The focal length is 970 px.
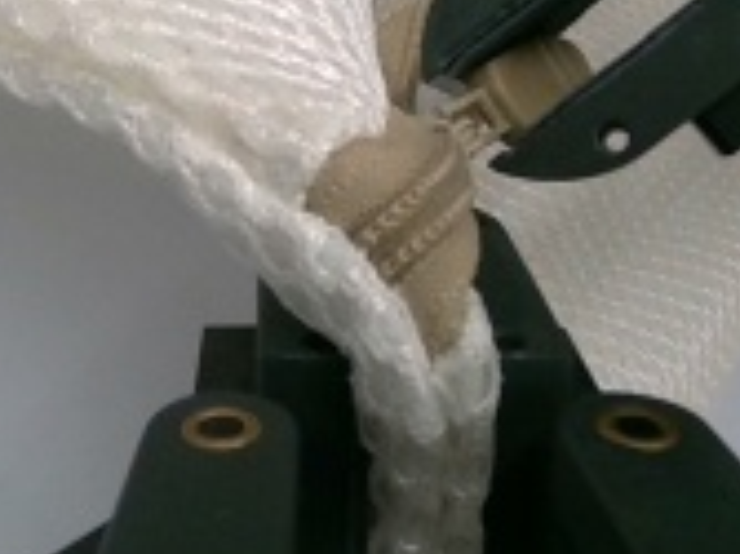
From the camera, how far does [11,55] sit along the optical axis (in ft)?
0.247

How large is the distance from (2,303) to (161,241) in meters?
0.023

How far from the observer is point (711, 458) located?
68 mm

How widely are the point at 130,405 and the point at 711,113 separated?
0.260 feet

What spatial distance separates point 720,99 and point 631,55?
0.011 m

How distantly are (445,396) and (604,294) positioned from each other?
0.096 m

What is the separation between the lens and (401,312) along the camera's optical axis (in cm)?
7.5

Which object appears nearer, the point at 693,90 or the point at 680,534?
the point at 680,534

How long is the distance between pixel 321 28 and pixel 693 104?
1.42 inches

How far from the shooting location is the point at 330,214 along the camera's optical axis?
7.5 cm

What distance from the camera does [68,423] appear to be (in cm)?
12.2

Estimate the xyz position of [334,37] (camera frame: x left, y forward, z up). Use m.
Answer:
(0.003, 0.083, 0.021)

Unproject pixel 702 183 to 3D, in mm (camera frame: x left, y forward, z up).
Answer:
(-64, 192, 18)

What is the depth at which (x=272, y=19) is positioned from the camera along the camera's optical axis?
83 millimetres

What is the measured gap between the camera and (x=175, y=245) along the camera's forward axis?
132 mm

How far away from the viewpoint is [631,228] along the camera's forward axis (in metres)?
0.176

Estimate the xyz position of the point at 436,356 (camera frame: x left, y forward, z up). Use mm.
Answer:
(-5, 76, -6)

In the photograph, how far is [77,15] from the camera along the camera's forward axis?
0.076 meters
